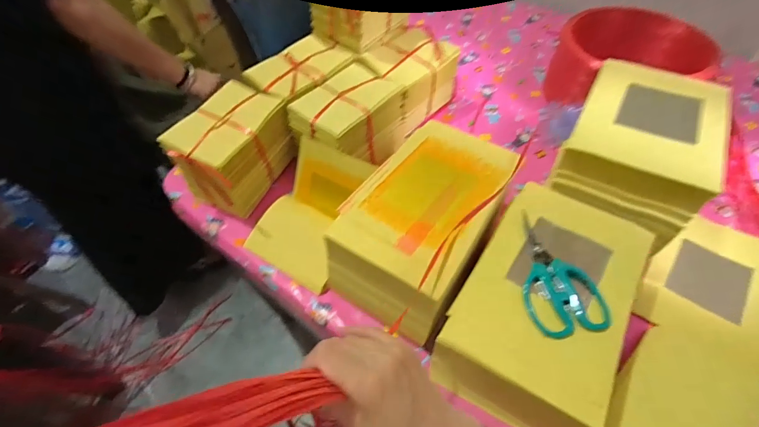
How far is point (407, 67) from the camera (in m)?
0.65
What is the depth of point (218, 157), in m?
0.55
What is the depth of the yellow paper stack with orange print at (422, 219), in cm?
50.2
